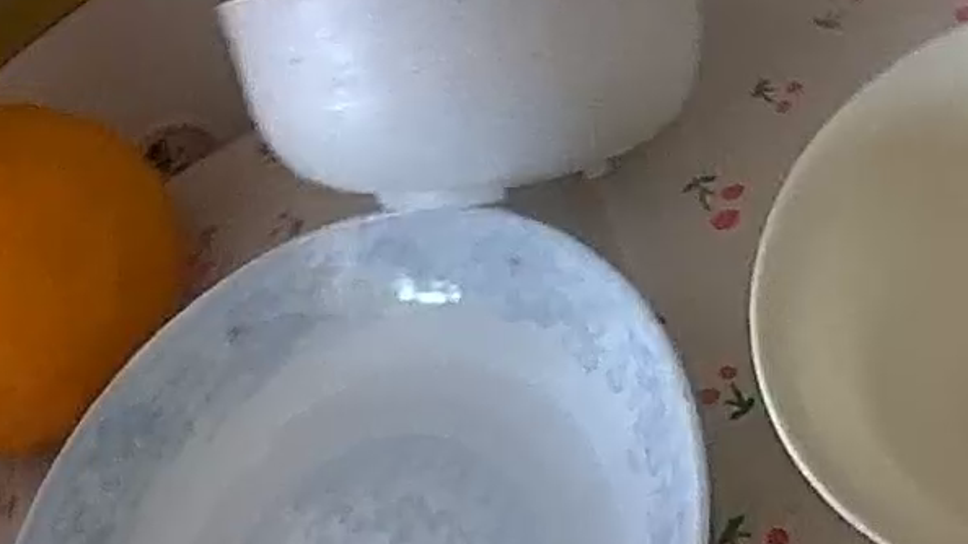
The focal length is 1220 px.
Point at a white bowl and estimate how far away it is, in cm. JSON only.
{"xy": [471, 75], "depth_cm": 22.9}
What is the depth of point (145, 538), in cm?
29.8
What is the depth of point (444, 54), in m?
0.226
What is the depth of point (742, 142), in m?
0.278
